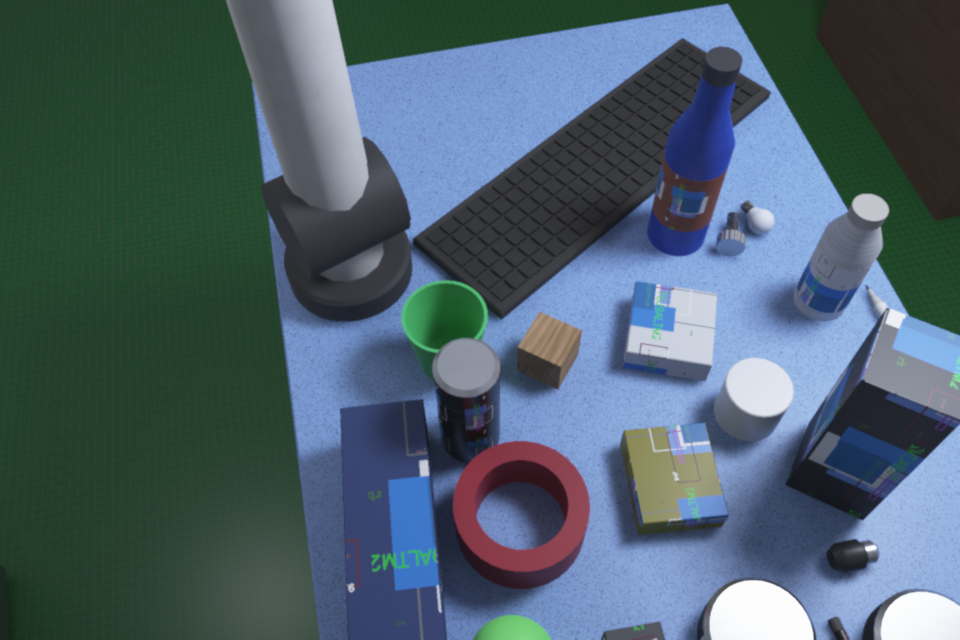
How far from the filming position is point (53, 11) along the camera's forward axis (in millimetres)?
2331

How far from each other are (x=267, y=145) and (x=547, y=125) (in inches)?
12.50

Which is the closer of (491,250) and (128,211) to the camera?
(491,250)

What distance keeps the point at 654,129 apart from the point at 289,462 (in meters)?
0.973

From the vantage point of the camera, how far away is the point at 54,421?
1.684m

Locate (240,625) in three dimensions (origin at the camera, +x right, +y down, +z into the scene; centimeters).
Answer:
(-39.9, 50.9, 147.5)

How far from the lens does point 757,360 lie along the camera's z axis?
780 millimetres

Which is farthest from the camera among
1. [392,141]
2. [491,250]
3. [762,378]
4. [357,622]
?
[392,141]

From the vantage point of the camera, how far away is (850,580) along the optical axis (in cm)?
72.6

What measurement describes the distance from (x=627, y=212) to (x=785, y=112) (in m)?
0.247

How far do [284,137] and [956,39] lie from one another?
1550mm

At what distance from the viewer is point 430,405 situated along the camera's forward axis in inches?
32.21

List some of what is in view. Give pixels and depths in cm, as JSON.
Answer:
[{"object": "plug", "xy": [852, 555], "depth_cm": 71.3}, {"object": "bottle", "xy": [842, 259], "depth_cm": 78.2}]

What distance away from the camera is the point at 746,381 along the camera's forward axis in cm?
76.9

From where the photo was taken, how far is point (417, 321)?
2.666ft

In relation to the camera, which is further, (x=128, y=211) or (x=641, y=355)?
(x=128, y=211)

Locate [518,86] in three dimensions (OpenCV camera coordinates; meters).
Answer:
(0.045, -0.275, 1.042)

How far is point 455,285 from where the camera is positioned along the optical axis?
0.798 m
